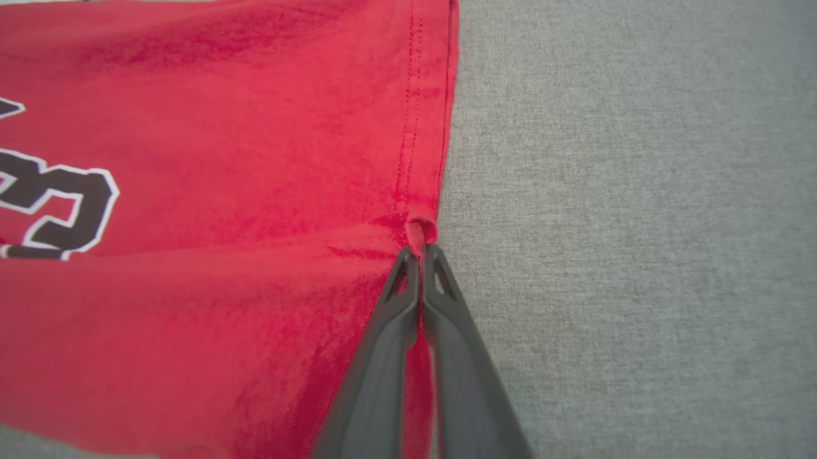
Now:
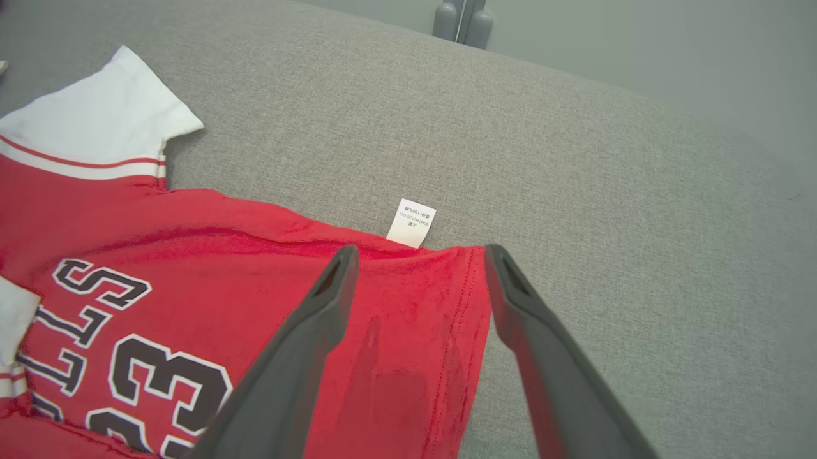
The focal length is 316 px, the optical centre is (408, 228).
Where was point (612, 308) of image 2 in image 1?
[610, 99]
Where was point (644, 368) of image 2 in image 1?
[692, 167]
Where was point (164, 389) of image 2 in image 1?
moved
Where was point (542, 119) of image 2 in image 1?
out of view
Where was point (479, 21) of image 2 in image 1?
out of view
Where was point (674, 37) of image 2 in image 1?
out of view
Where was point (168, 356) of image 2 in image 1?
moved
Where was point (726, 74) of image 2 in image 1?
out of view
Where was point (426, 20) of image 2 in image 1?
out of view
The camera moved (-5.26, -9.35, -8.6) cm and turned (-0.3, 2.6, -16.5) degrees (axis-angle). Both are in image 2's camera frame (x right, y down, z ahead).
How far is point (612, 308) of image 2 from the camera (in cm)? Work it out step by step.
Same point in image 1: (610, 99)
Lens distortion: small
Without the rotation = (610, 99) rotated by (0.3, -2.6, 16.5) degrees = (618, 160)
Disparity in y = 160 - 308 = -148 px
Pixels from centre = 160 - 228 = -68 px
Depth = (focal length * move down - pixels from centre * move ahead) / disparity = (316 * (-9.35) - (-68) * (-8.6)) / (-148) = (-2954.6 - 584.8) / (-148) = -3539.4 / (-148) = 23.9 cm
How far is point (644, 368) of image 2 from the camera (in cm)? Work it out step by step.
Same point in image 1: (692, 167)
Lens distortion: too large to triangulate
Depth by eye: about 22.3 cm
